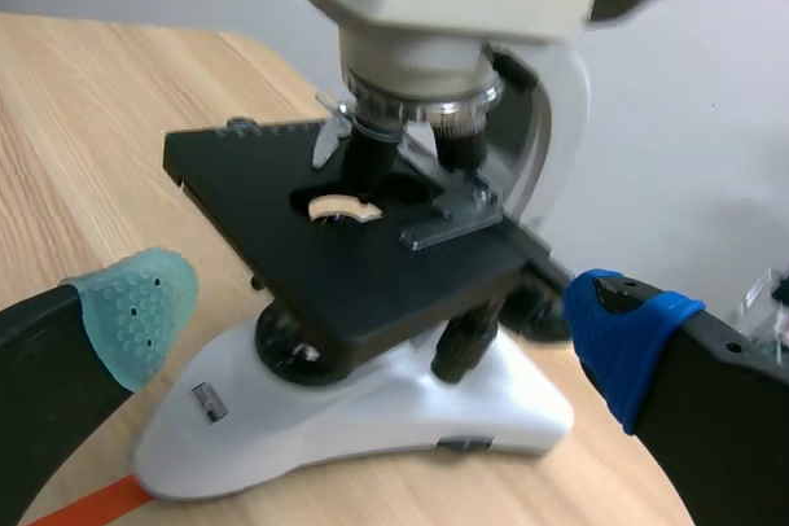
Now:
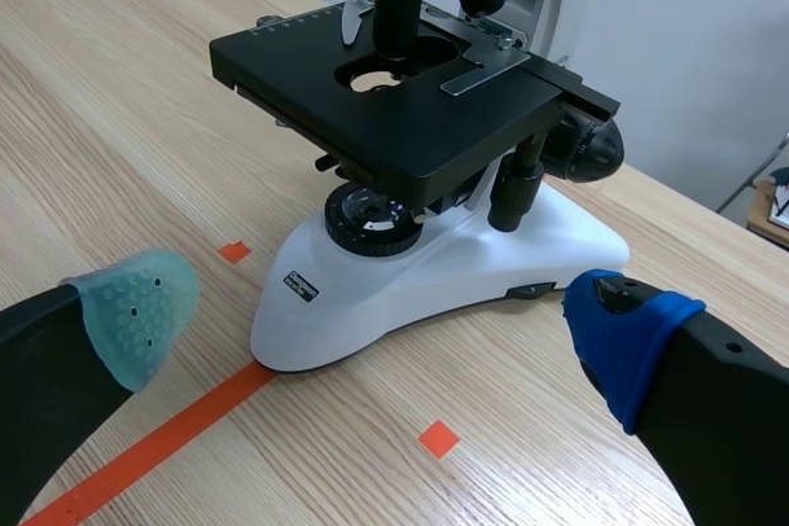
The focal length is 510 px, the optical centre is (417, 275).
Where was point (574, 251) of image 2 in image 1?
[516, 411]
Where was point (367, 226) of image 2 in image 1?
[298, 348]
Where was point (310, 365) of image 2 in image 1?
[199, 493]
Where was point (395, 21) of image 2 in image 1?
[366, 163]
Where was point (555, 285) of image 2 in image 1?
[491, 442]
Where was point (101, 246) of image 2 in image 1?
[4, 300]
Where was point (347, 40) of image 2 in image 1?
[317, 163]
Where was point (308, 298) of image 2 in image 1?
[215, 417]
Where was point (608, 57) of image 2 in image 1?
[583, 203]
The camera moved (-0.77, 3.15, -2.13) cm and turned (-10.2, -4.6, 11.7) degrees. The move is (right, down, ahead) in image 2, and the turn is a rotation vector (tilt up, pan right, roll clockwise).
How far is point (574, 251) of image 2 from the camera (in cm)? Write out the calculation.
In image 1: (516, 411)
Lens distortion: small
Without the rotation = (516, 411) rotated by (10.2, 4.6, -11.7) degrees = (572, 293)
Disparity in y = 293 - 251 = 42 px
Pixels from centre = 293 - 275 = 18 px
Depth = (focal length * move down - pixels from centre * move ahead) / disparity = (510 * 3.15 - 18 * (-2.13)) / 42 = (1606.5 - (-38.34)) / 42 = 1644.84 / 42 = 39.2 cm
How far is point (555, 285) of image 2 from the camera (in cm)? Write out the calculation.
In image 1: (491, 442)
Lens distortion: small
Without the rotation = (491, 442) rotated by (10.2, 4.6, -11.7) degrees = (552, 327)
Disparity in y = 327 - 285 = 42 px
Pixels from centre = 327 - 275 = 52 px
Depth = (focal length * move down - pixels from centre * move ahead) / disparity = (510 * 3.15 - 52 * (-2.13)) / 42 = (1606.5 - (-110.76)) / 42 = 1717.26 / 42 = 40.9 cm
